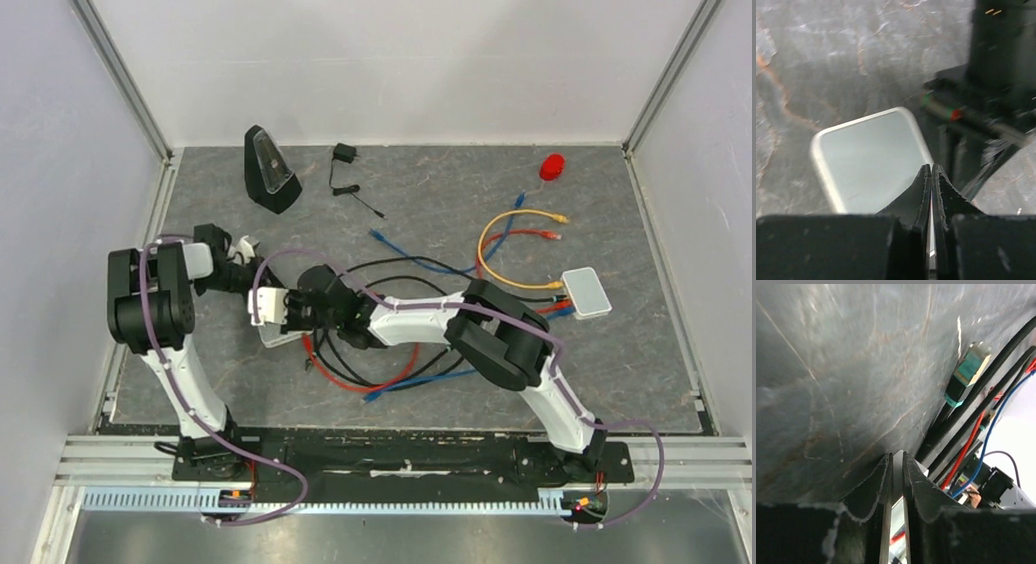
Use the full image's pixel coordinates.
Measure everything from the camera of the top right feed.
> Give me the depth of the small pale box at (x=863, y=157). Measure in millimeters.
Approx. 186 mm
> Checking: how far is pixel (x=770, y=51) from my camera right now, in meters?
Approx. 0.186 m
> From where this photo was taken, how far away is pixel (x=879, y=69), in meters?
Approx. 0.208 m
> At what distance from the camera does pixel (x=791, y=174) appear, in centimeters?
Approx. 17.5 cm
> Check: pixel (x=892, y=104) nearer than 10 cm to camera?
No
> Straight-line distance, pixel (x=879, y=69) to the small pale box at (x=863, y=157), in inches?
Approx. 2.9 in
